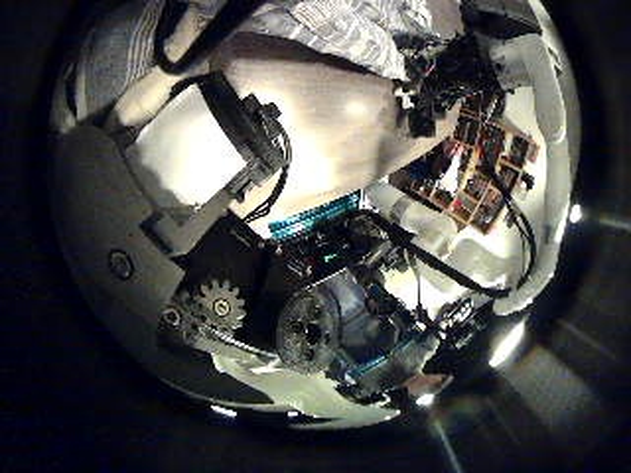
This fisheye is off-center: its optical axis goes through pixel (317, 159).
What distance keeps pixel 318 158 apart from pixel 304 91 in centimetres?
11.5

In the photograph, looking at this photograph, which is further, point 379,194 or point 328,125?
point 379,194

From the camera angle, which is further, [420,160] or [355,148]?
[420,160]

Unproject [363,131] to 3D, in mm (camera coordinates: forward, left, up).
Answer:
(290, -92, 57)

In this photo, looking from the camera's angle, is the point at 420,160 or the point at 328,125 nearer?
the point at 328,125

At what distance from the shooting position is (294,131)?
0.224 m

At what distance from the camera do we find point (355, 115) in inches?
10.47

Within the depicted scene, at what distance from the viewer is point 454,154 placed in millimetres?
1233

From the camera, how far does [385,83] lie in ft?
0.885

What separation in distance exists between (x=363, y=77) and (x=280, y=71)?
0.149 meters

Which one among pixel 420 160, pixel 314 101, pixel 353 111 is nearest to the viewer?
pixel 314 101

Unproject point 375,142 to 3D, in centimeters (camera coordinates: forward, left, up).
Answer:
(31.9, -12.9, 3.7)

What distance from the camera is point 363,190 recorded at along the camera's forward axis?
51.1cm

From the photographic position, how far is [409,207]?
0.379 meters

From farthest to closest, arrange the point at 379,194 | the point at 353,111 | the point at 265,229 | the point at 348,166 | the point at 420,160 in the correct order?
the point at 420,160, the point at 379,194, the point at 265,229, the point at 348,166, the point at 353,111

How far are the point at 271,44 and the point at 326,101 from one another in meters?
0.117

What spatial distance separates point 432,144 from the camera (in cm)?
49.3

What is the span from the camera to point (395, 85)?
28.4 centimetres

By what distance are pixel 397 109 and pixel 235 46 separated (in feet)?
1.106

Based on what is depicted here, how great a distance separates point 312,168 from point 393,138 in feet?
0.734

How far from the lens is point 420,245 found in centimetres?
31.4

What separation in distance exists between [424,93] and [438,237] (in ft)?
1.149

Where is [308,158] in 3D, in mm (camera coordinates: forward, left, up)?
(255, 16, 2)
